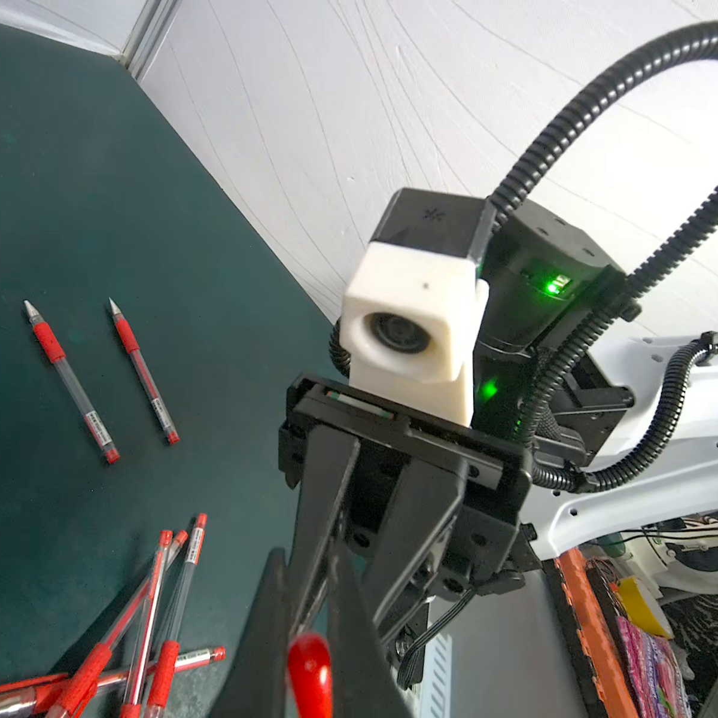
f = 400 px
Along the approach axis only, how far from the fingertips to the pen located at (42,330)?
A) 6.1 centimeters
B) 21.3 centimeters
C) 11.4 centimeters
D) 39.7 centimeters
B
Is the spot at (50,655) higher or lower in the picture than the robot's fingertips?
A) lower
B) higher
A
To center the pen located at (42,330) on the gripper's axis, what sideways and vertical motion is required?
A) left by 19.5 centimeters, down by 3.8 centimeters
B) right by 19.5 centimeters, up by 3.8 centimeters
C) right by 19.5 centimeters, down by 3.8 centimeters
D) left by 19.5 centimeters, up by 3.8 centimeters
A
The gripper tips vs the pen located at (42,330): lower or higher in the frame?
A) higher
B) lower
B
